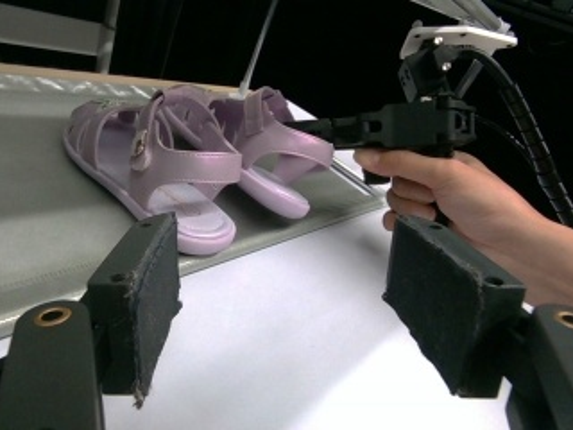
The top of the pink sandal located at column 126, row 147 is 6.8 cm above the table.
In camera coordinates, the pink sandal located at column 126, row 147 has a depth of 29.2 cm.
